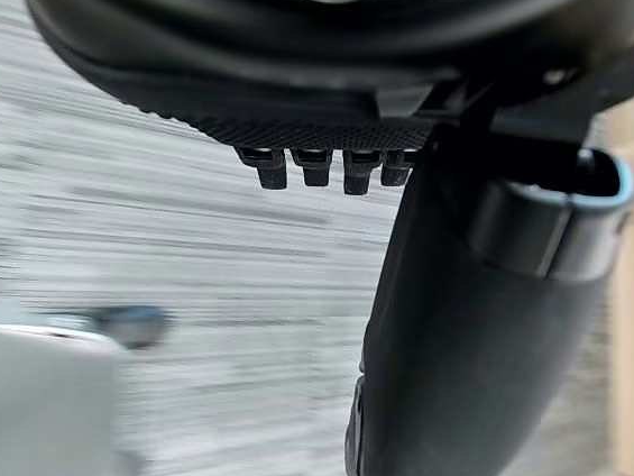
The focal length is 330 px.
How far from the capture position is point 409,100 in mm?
50

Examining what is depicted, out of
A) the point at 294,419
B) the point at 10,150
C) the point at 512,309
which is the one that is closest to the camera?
the point at 512,309

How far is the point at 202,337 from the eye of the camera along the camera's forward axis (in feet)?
1.912

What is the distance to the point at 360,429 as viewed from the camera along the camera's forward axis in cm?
7.0

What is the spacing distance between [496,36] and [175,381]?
0.629 meters

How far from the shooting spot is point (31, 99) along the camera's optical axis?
530 mm

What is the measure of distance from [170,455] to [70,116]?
21.63 inches

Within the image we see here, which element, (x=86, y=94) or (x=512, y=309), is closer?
(x=512, y=309)

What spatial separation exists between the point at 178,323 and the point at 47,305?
0.176 meters

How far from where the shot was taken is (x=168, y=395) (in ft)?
1.813

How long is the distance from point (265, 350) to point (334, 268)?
0.690 ft

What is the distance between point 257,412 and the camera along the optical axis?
1.980ft

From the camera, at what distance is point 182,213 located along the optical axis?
59.5cm

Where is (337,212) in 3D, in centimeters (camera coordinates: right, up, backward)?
(4.4, 5.4, -72.0)

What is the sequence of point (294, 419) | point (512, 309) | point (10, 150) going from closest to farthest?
point (512, 309)
point (10, 150)
point (294, 419)

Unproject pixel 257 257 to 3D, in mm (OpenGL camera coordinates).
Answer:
(-111, -37, -638)

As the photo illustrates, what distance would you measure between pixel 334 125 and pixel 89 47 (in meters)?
0.036

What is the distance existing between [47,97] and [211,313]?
0.414 meters

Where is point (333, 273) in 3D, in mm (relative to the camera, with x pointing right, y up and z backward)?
(36, -74, -700)

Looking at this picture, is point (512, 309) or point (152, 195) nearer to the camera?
point (512, 309)

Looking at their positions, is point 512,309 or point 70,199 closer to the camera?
point 512,309

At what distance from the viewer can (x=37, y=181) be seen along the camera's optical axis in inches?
20.51

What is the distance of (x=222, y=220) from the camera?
622 millimetres
